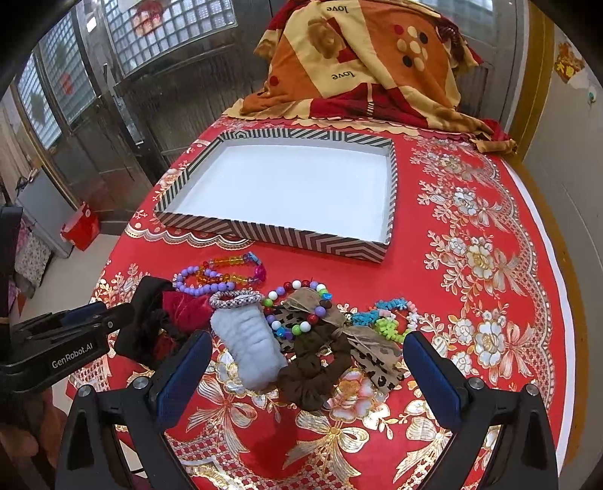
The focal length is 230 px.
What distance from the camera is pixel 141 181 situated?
104.8cm

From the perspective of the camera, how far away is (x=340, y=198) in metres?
0.303

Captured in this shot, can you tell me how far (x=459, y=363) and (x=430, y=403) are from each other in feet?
0.511

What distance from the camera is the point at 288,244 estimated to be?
0.264 meters

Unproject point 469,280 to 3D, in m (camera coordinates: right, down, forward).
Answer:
(0.196, 0.016, 0.226)

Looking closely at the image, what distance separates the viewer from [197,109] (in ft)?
2.432

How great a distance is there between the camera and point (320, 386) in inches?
6.59

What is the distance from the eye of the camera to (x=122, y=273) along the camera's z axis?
0.283 m

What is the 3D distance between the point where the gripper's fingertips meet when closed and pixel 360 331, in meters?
0.086

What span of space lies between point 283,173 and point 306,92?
31.3cm

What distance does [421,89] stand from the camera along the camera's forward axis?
0.403 m

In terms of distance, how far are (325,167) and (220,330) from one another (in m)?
0.283

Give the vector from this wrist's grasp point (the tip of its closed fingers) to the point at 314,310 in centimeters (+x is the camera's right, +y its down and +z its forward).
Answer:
(0.8, 0.2, 7.6)

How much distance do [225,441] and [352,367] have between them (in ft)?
0.470

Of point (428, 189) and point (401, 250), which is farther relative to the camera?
point (428, 189)

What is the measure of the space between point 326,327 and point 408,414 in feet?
0.384

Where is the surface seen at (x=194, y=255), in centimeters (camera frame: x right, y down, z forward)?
(-14.4, -1.6, 28.3)

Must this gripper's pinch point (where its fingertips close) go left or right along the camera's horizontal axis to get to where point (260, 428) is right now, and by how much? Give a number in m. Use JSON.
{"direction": "left", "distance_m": 0.041}

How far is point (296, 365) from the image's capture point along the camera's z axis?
0.176 metres

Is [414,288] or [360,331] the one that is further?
[414,288]

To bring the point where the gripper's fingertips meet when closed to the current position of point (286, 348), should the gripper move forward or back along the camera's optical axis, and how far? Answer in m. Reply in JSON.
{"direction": "forward", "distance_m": 0.080}

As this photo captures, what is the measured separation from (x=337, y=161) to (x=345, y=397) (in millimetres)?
333

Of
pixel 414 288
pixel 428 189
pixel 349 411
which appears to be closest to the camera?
pixel 349 411

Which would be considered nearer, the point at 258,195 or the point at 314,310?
the point at 314,310

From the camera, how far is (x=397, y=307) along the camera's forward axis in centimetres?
21.6

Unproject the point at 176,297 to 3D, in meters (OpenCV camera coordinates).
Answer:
(-0.141, 0.034, 0.229)

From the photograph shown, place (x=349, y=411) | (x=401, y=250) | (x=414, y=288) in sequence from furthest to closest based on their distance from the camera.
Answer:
(x=401, y=250), (x=414, y=288), (x=349, y=411)
